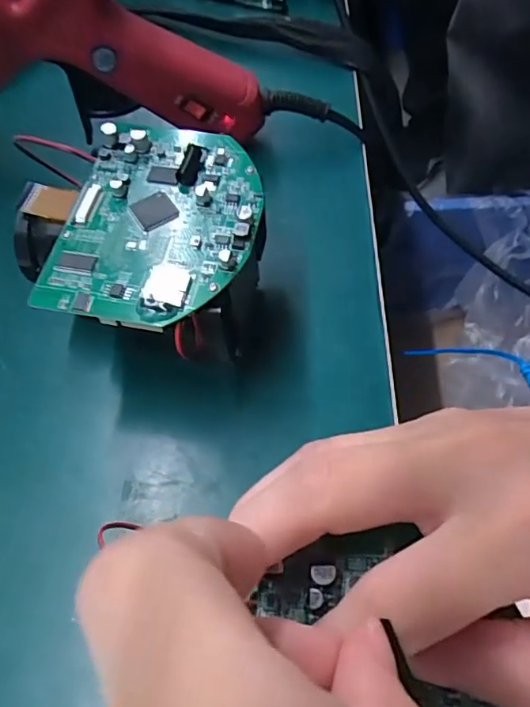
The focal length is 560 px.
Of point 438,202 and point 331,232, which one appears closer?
point 331,232

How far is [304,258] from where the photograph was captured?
28.3cm

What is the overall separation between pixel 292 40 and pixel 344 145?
0.087m

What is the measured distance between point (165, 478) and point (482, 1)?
753 mm

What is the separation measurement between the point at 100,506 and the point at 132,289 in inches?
3.66

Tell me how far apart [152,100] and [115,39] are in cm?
3.4

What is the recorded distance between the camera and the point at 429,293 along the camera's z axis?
1017 millimetres

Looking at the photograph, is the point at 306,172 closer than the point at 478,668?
No

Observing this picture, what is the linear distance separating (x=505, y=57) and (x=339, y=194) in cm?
64.1

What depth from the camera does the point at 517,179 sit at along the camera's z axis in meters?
0.941

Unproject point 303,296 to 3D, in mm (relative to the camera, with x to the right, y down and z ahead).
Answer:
(19, -28, 274)

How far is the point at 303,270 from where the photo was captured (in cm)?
28.0

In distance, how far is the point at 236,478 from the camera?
228 millimetres

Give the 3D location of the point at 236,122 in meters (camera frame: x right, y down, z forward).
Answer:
(-0.015, -0.121, 0.295)

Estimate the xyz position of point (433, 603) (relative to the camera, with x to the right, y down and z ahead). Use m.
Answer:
(0.035, 0.052, 0.117)

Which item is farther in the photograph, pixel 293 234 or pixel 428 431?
pixel 293 234

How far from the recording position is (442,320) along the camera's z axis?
3.491 feet

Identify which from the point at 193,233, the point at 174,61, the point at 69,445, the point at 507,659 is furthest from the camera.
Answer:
the point at 174,61

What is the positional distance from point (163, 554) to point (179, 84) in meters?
0.256

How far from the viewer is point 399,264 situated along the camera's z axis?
3.153ft

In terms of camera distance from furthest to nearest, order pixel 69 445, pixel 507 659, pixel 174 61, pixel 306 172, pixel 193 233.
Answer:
pixel 306 172 > pixel 174 61 > pixel 69 445 > pixel 193 233 > pixel 507 659

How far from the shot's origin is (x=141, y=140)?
0.728ft

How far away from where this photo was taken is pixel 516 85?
2.668ft
